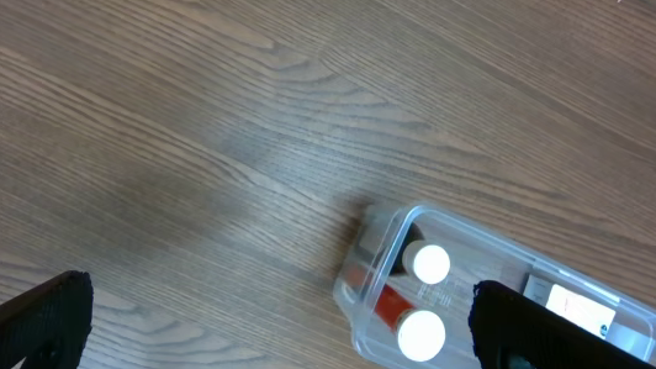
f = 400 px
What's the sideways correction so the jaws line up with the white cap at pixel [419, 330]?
right 10 centimetres
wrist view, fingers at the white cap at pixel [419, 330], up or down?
down
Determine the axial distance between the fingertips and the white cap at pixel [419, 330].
12 centimetres
